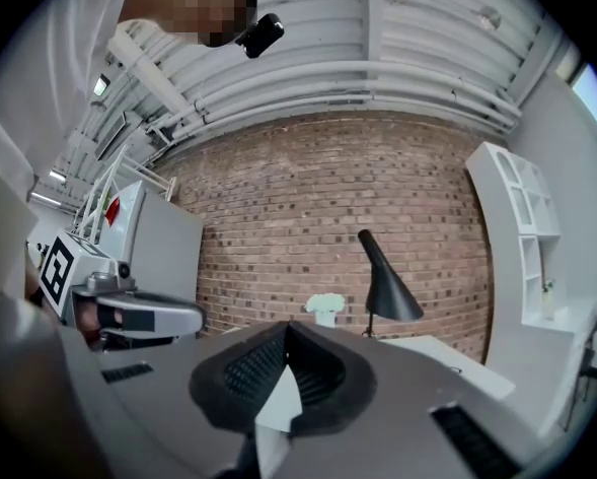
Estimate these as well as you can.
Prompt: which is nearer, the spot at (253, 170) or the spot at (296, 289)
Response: The spot at (296, 289).

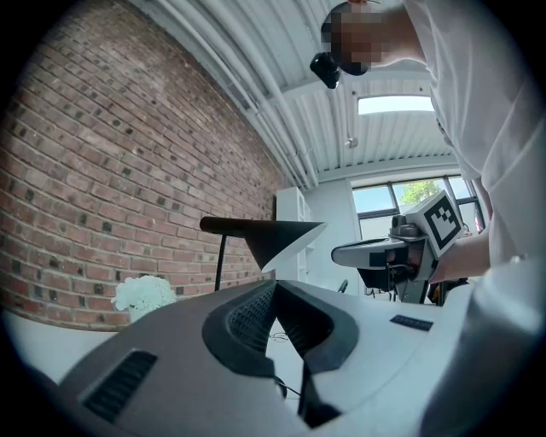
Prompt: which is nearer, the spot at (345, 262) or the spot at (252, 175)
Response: The spot at (345, 262).

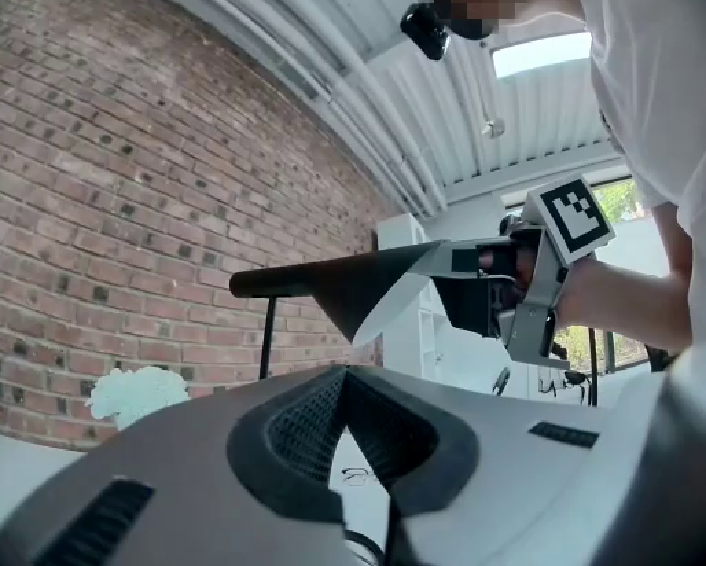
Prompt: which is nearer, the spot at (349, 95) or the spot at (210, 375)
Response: The spot at (210, 375).

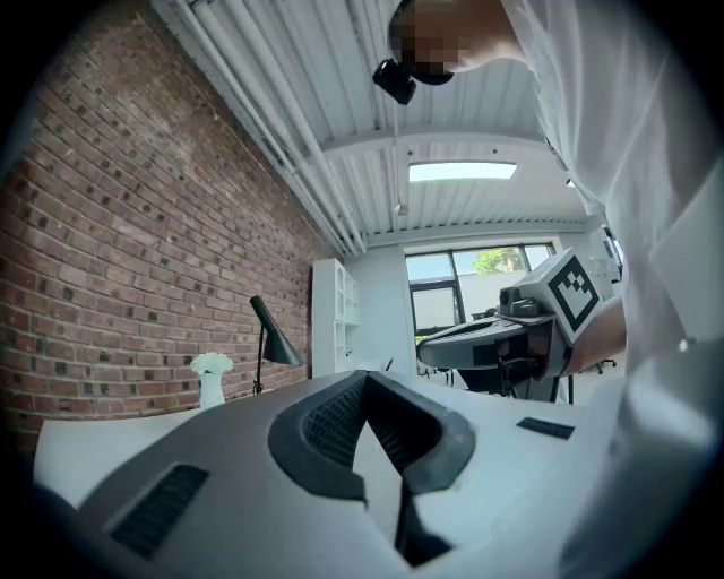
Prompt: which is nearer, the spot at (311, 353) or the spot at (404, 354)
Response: The spot at (311, 353).

